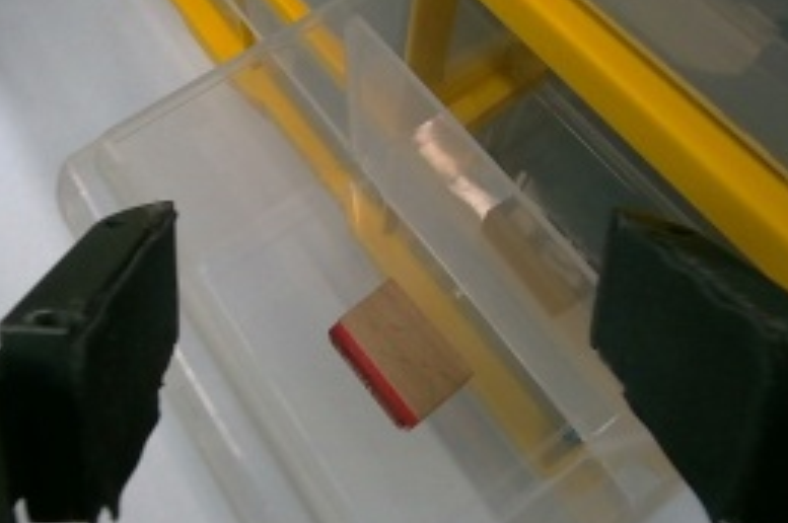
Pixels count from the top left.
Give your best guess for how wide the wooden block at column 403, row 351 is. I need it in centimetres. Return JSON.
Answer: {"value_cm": 2.4}
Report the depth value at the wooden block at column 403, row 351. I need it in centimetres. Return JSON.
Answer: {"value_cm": 18.1}
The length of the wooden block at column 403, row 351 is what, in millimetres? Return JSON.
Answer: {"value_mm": 34}
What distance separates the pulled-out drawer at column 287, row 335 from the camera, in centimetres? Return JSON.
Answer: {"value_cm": 32.4}
